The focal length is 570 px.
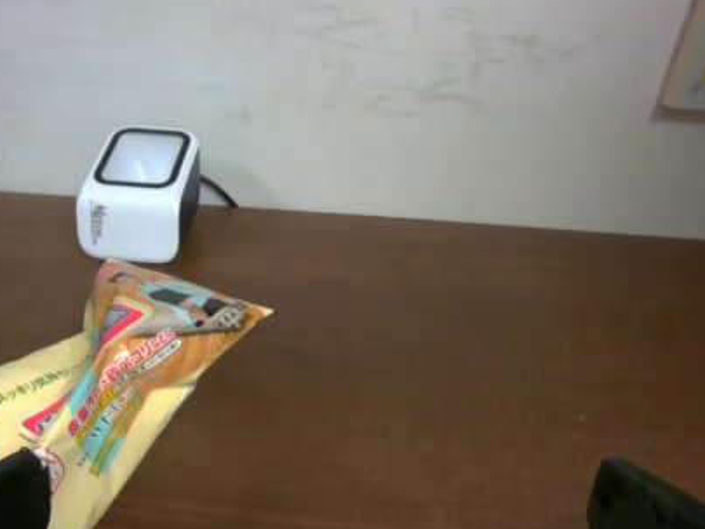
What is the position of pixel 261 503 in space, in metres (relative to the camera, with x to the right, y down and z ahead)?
(-0.047, 0.123, 0.285)

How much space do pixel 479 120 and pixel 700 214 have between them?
0.911 ft

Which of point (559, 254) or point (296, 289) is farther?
point (559, 254)

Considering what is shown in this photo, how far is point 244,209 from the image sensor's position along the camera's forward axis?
2.021ft

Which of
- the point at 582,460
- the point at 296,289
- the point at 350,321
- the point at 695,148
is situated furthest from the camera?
the point at 695,148

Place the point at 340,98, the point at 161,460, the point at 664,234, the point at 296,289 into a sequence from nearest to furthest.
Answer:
1. the point at 161,460
2. the point at 296,289
3. the point at 340,98
4. the point at 664,234

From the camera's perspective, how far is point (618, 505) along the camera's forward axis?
8.8cm

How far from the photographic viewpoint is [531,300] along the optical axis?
0.501 meters

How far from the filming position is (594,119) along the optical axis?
589 mm

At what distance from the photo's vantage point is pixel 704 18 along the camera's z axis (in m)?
0.541

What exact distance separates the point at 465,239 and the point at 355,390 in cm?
27.9

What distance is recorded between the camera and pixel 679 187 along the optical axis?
24.75 inches

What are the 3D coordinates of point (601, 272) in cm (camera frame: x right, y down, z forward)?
(24.1, 0.8, 56.4)

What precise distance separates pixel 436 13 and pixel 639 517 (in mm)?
528

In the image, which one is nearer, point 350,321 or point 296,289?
point 350,321

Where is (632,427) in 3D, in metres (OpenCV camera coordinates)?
(0.178, 0.104, 0.368)

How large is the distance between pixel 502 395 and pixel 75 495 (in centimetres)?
26.3

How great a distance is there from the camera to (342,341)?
417mm

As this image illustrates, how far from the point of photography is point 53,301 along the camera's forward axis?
1.391ft

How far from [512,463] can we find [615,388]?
120 millimetres

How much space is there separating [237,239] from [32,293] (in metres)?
0.190

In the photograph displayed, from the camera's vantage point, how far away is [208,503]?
28.1cm

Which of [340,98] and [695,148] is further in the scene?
[695,148]
